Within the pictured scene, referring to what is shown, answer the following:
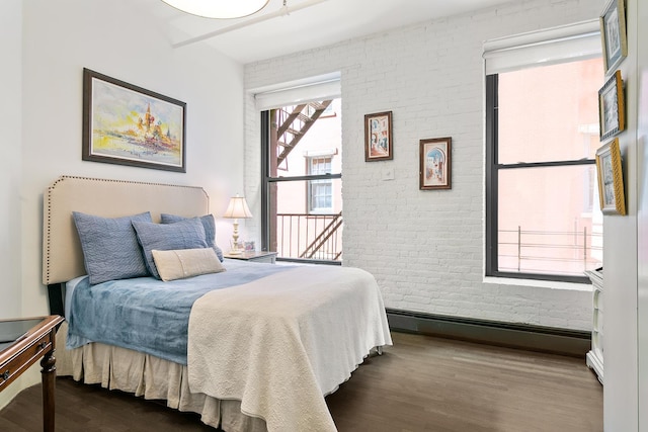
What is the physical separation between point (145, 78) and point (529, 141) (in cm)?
347

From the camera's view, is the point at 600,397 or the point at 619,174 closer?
the point at 619,174

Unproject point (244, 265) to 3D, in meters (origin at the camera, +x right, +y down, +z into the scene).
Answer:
(-0.67, 0.42, 2.96)

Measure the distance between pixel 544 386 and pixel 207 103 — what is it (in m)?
3.83

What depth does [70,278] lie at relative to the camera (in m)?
2.45

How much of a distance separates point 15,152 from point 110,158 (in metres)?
0.63

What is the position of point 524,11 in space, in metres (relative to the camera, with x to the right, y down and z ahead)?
(1.67, -1.70, 2.93)

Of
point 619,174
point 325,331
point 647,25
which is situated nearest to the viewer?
point 647,25

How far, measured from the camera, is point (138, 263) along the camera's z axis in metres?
2.51

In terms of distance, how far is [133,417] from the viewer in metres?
1.94

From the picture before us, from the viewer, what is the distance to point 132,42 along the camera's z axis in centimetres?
297

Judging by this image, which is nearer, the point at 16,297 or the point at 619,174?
the point at 619,174

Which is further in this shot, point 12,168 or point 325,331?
point 12,168

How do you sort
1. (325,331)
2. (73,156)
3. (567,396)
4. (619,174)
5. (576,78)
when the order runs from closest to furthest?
(619,174), (325,331), (567,396), (73,156), (576,78)

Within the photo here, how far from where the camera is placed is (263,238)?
4.56 meters

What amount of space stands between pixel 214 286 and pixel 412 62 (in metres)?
2.72

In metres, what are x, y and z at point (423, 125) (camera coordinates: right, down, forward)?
(0.95, -0.86, 3.35)

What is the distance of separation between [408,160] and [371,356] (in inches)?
72.3

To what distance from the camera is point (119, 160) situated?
286 centimetres

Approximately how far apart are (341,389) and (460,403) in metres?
0.72

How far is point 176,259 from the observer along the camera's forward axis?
2.50m

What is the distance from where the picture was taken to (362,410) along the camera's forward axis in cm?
201

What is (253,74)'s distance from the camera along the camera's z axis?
167 inches
